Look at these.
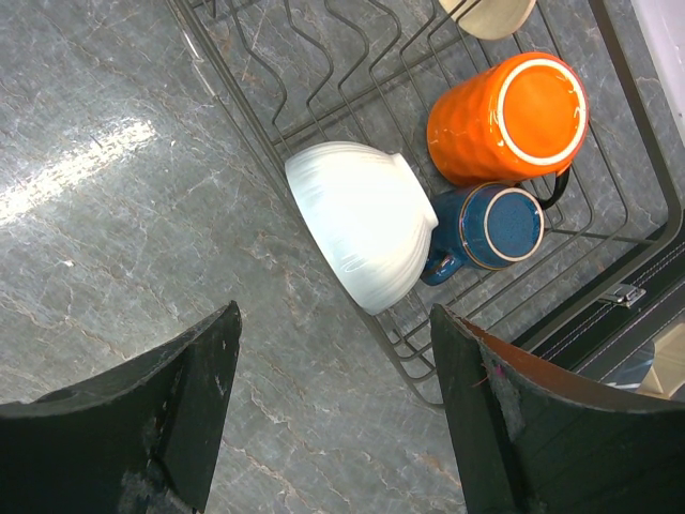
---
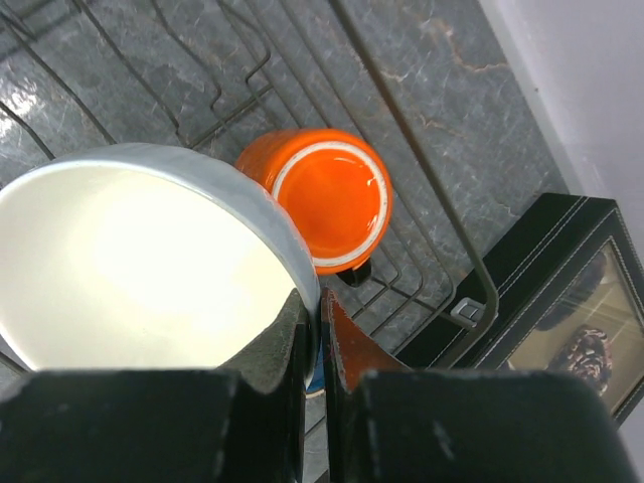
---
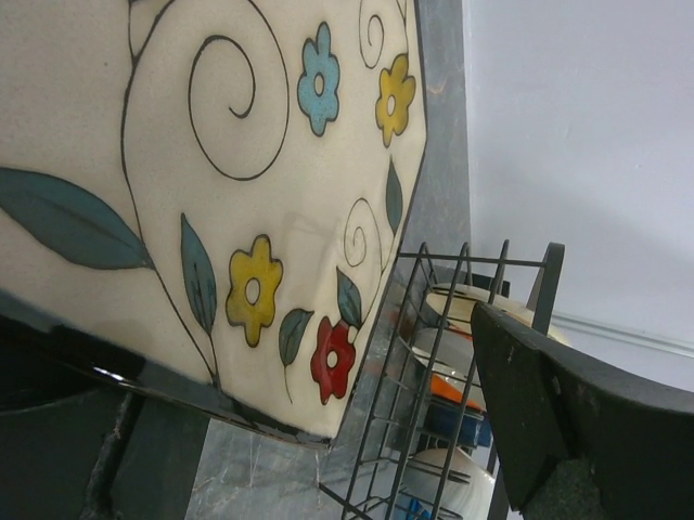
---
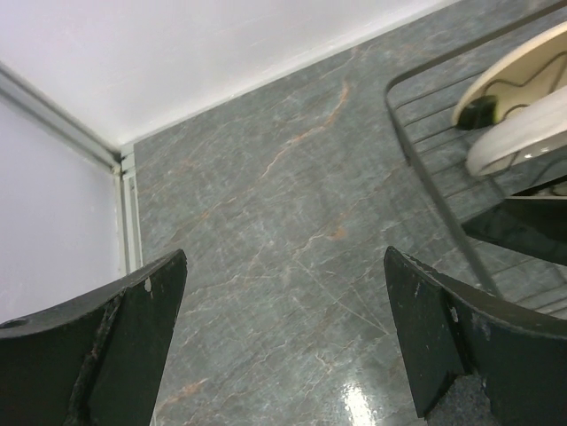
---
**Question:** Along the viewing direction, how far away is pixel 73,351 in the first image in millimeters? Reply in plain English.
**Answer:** Close to 307 mm.

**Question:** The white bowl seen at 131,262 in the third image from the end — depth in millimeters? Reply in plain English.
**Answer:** 173 mm, roughly.

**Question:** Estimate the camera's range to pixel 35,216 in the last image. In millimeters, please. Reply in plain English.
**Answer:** I'd estimate 417 mm.

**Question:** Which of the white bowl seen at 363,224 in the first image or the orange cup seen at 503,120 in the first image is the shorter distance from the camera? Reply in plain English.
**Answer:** The white bowl sits closer.

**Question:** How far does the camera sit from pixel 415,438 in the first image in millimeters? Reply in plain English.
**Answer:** It's about 391 mm away.

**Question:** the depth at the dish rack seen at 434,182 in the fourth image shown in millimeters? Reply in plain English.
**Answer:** About 382 mm.

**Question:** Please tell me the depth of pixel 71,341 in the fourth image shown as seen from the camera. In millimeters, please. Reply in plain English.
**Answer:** It's 71 mm away.

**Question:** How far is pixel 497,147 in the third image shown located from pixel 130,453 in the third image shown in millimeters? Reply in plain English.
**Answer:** Around 556 mm.

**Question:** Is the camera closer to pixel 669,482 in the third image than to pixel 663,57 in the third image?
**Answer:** Yes.

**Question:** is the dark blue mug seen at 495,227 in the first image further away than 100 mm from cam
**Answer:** Yes.

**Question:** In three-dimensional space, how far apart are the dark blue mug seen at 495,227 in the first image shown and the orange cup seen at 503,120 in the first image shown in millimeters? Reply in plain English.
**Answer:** Straight line: 70 mm.

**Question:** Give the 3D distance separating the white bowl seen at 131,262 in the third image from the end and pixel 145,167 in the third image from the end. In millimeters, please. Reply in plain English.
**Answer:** About 83 mm, straight-line.

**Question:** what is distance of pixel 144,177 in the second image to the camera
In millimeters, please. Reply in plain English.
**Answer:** 148 mm, roughly.

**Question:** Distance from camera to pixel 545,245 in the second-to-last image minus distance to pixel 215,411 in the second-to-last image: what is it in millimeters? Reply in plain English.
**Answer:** Close to 613 mm.

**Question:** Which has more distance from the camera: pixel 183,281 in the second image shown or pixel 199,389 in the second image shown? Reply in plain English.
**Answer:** Looks like pixel 183,281 in the second image shown.

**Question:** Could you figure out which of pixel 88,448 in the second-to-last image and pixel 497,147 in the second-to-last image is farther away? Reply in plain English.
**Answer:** Looks like pixel 497,147 in the second-to-last image.

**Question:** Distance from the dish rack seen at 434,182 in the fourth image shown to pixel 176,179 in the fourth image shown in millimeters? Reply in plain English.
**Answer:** The distance is about 347 mm.

